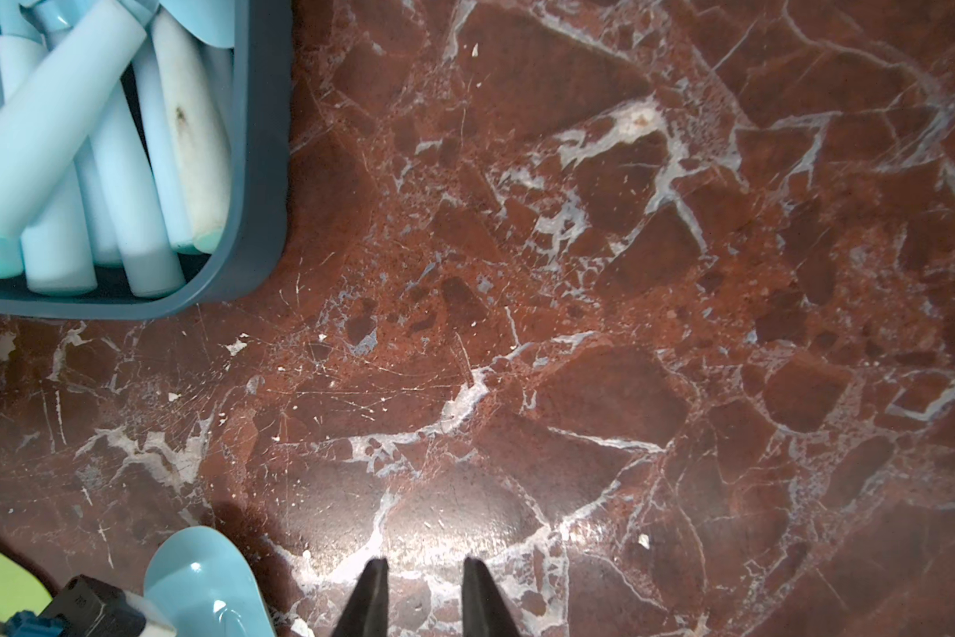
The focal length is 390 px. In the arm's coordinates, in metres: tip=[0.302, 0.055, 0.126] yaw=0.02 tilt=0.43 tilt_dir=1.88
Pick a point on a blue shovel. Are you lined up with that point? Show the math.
Blue shovel: pixel (200, 583)
Where the gripper would land: (455, 438)
Offset right in the image ~ -0.150 m
Offset up in the image ~ -0.085 m
Image right, in the arm's axes = (cos(yaw), sin(yaw)) = (cos(0.02), sin(0.02)) = (1.000, 0.020)
Image up, in the arm's axes = (-sin(yaw), cos(yaw)) = (-0.020, 1.000)
Move = offset right * image right + offset up * image up = -0.150 * (1.000, 0.020) + (-0.085) * (-0.020, 1.000) = (-0.148, -0.088) m
Goal = tip + move = (0.302, 0.055) + (-0.148, -0.088) = (0.154, -0.033) m
Distance to move = sqrt((-0.148)**2 + (-0.088)**2) = 0.172 m
Lined up (within 0.02 m)? 0.172 >= 0.02, so no
